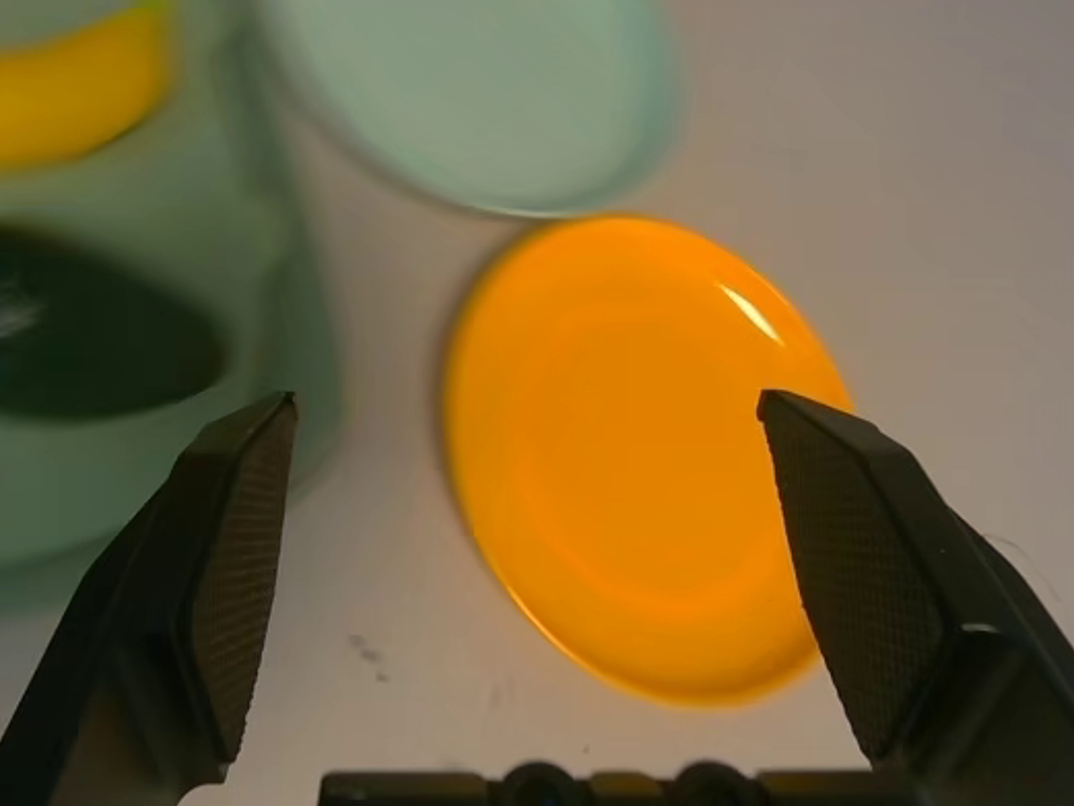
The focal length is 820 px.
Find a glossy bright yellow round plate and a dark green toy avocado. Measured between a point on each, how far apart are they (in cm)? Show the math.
Glossy bright yellow round plate: at (640, 456), depth ≈ 31.9 cm
Dark green toy avocado: at (44, 318), depth ≈ 25.2 cm
Gap in the image plane ≈ 20.6 cm
Depth gap = 31.9 - 25.2 = 6.7 cm
Distance = sqrt(gap in the image plane^2 + depth gap^2) = sqrt(20.6^2 + 6.7^2) = 21.7 cm
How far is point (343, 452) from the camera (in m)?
0.28
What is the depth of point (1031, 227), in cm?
46.5
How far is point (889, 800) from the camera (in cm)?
6.3
